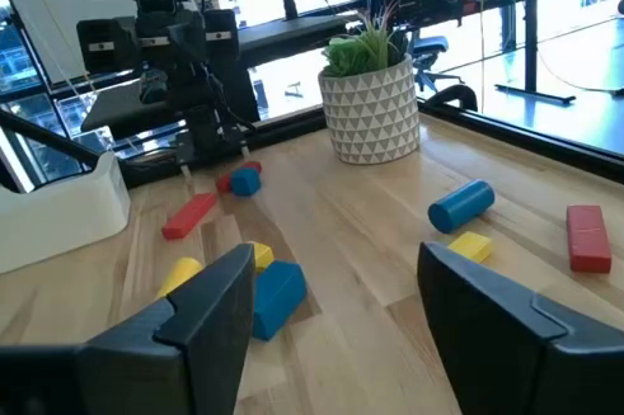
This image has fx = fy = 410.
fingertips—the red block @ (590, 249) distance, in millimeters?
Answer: 292 mm from the fingertips.
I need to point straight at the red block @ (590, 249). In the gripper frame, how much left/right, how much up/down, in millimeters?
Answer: Aligning the claw with the red block @ (590, 249) in the gripper frame takes 209 mm to the right and 96 mm down.
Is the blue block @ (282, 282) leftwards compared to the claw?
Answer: Yes.
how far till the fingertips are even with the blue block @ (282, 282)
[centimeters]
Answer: 19.2 cm along the approach axis.
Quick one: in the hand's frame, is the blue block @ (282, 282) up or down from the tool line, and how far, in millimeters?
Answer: For the arm to point straight at the blue block @ (282, 282), its up/down shift in the end effector's frame is 133 mm down.
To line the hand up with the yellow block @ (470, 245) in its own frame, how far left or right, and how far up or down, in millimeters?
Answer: Move 132 mm to the right and 110 mm down.
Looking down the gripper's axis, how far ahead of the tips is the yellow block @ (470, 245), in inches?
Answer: About 8.3 in, forward only.
